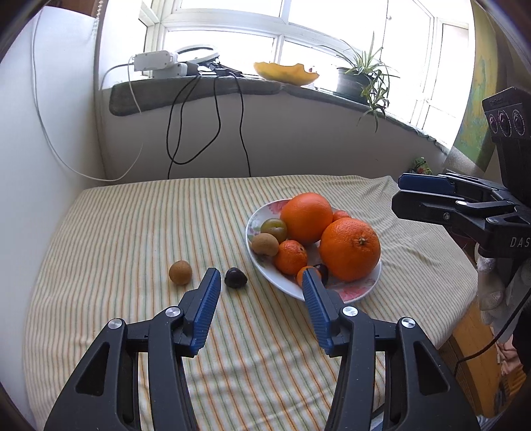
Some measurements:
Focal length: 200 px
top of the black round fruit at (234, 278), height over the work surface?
Approx. 1.7 cm
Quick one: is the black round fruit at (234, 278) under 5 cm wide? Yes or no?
Yes
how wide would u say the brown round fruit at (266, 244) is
Approx. 2.8 cm
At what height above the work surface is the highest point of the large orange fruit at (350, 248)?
Approx. 7.2 cm
